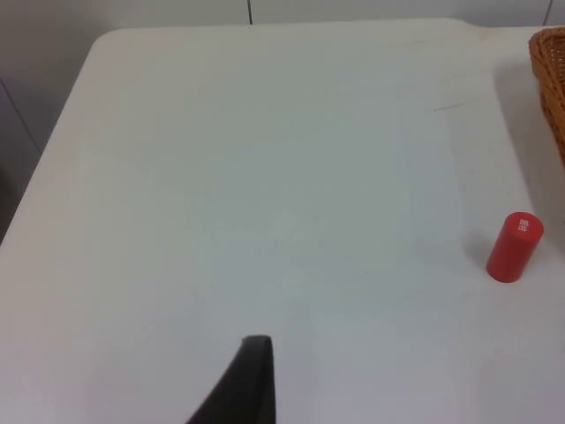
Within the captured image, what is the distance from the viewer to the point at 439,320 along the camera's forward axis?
17.30 inches

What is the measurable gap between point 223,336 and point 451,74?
1.415ft

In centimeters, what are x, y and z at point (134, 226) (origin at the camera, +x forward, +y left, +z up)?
(51.6, 14.4, -0.5)

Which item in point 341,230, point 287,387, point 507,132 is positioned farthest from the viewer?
point 507,132

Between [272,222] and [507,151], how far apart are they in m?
0.260

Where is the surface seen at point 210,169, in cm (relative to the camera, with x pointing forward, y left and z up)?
(56.6, 7.9, 5.5)

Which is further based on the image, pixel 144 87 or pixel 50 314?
pixel 144 87

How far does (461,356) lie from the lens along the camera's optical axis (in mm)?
419

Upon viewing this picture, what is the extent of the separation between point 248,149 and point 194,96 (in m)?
0.119

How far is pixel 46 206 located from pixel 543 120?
53.0 cm

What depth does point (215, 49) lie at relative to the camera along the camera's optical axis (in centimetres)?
71.6

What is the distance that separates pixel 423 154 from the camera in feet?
1.867

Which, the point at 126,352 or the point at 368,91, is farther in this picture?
the point at 368,91

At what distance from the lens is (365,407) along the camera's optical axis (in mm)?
394

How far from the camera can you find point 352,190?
21.20 inches

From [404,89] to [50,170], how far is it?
407 mm

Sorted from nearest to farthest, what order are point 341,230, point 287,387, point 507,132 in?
point 287,387 → point 341,230 → point 507,132

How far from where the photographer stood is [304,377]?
411mm

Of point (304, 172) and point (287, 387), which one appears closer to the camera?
point (287, 387)

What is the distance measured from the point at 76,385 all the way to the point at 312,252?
21.9cm

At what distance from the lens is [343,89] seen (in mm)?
649

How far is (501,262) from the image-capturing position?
0.451 m

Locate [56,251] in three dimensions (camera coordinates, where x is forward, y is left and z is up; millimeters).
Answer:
(499, 209, -27)
